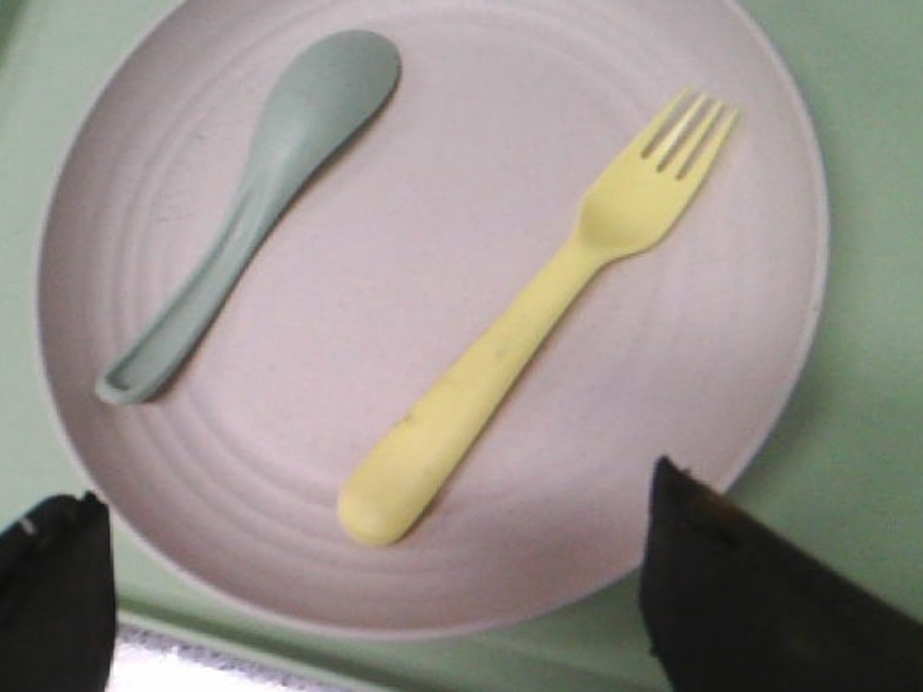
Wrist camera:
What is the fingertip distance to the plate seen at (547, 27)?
Around 21.5 centimetres to the plate.

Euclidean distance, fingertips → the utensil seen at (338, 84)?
19.6 centimetres from the fingertips.

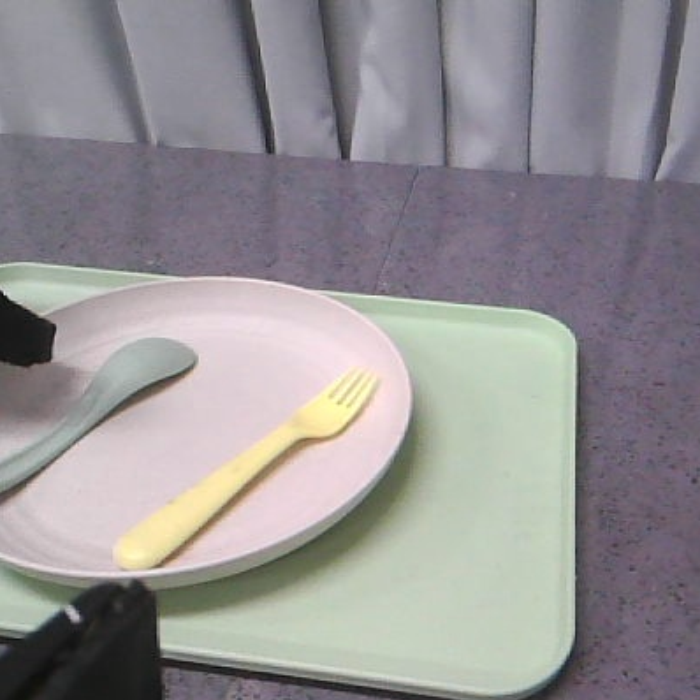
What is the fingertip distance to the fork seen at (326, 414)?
Around 32.9 centimetres to the fork.

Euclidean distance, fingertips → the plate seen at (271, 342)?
38.8 centimetres from the fingertips.

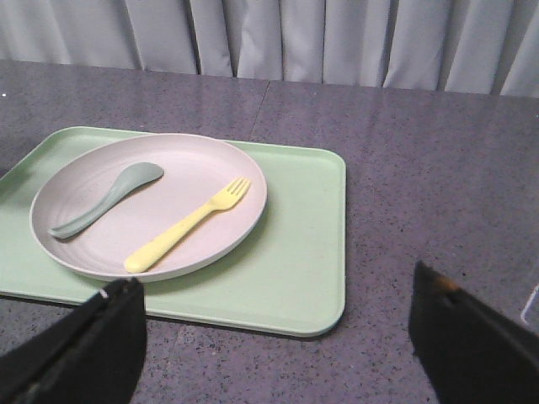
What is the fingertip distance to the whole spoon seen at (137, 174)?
Around 37.2 centimetres to the whole spoon.

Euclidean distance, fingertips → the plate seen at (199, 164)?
38.8 centimetres from the fingertips.

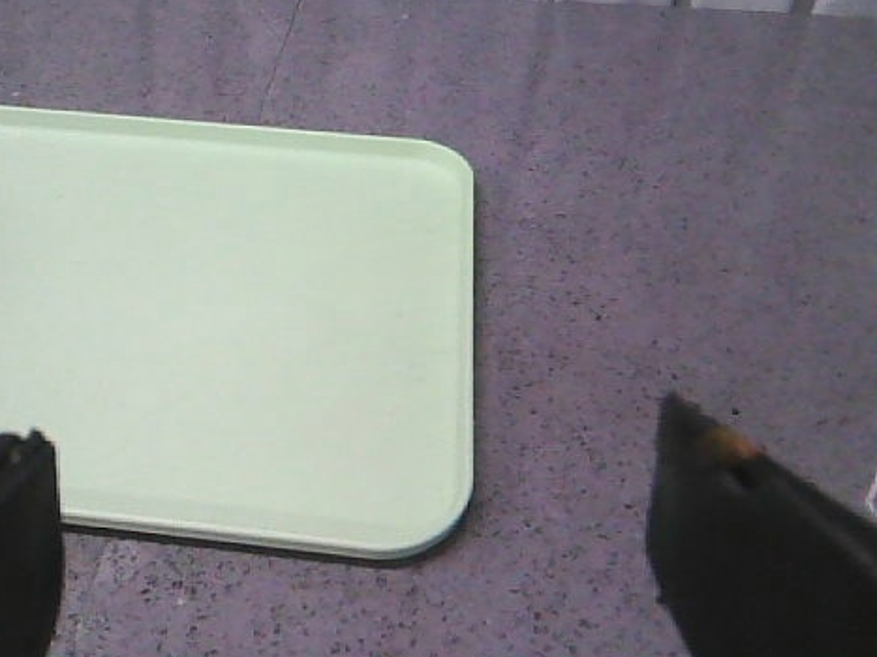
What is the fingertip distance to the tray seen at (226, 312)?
Around 30.3 centimetres to the tray seen at (226, 312).

